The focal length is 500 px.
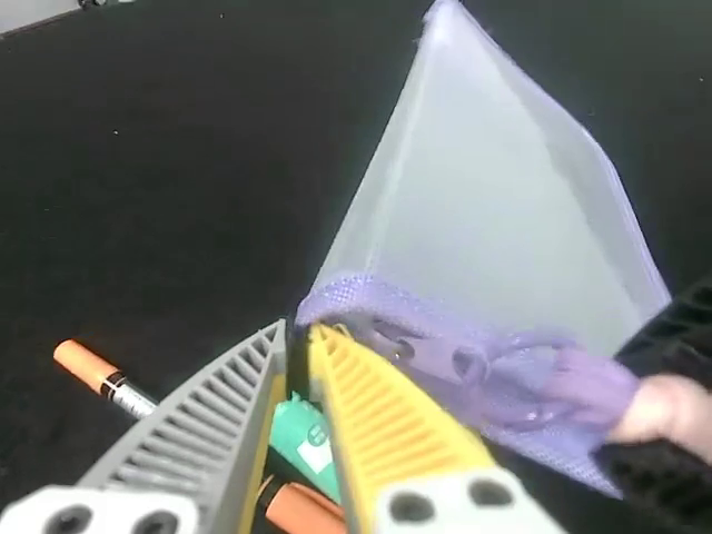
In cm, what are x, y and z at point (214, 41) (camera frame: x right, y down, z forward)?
(-9.2, -15.6, 36.1)

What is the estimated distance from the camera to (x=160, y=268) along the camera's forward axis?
0.24 m

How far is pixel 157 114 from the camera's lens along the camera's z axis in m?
0.31

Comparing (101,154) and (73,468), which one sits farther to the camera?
(101,154)

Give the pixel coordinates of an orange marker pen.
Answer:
[95,373]

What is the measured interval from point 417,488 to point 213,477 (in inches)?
1.31

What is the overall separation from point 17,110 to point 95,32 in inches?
3.62

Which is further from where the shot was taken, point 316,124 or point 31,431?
point 316,124

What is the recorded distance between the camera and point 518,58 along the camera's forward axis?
36.8cm

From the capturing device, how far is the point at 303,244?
0.25 metres

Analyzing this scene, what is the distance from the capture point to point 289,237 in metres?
0.26

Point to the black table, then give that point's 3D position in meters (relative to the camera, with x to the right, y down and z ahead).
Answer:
[168, 167], at (-0.097, -0.052, 0.282)

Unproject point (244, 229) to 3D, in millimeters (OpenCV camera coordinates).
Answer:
(-51, -16, 258)

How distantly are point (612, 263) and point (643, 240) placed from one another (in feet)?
0.10

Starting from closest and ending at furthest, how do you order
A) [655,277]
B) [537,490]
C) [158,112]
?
1. [537,490]
2. [655,277]
3. [158,112]

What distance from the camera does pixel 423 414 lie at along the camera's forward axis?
9.4cm

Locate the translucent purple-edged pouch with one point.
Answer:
(501,246)

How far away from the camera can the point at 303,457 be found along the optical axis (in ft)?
0.59

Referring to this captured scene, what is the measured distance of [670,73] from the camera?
0.36 metres

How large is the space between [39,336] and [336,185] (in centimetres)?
16.0
